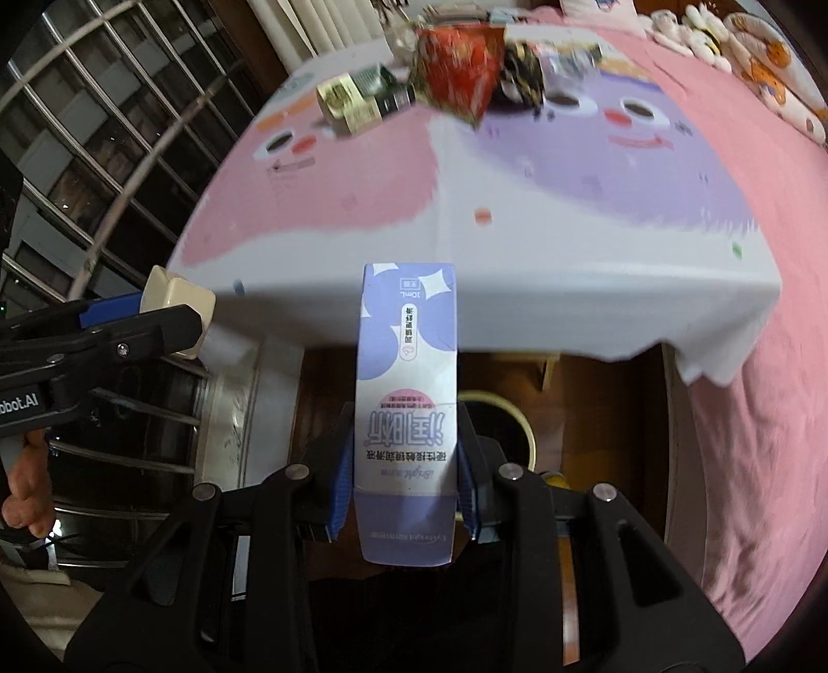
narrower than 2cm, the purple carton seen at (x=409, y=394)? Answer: Nope
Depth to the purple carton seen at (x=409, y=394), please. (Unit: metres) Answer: 0.098m
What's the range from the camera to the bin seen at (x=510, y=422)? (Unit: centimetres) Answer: 57.2cm
